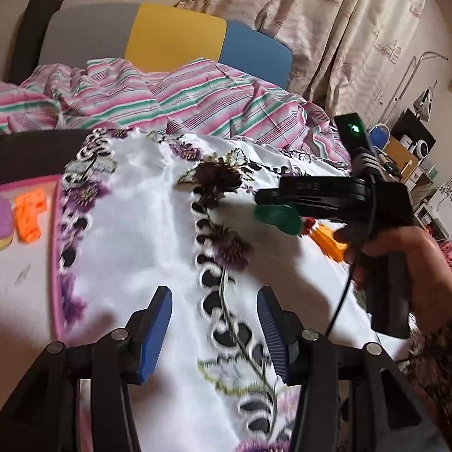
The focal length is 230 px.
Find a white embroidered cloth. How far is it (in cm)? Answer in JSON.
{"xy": [145, 232], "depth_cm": 23.4}
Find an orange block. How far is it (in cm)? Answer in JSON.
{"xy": [29, 216], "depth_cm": 17.4}
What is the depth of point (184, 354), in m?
0.164
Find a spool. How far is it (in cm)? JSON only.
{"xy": [278, 218], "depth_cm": 25.4}
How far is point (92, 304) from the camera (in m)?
0.164
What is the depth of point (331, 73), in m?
0.944
